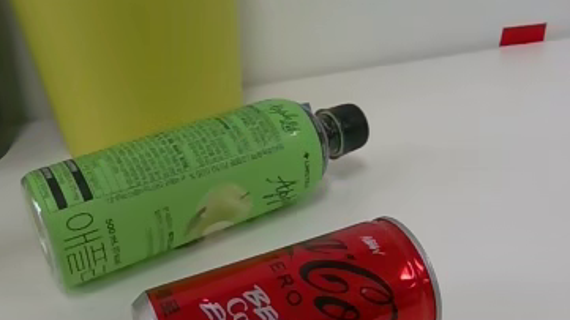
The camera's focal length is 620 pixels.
### What's the actual width across the green bottle?
A: 12.6 centimetres
B: 6.1 centimetres
B: 6.1 centimetres

### Please tell me the depth of the green bottle as seen from the camera.
A: 32.0 centimetres
B: 45.5 centimetres
A: 32.0 centimetres

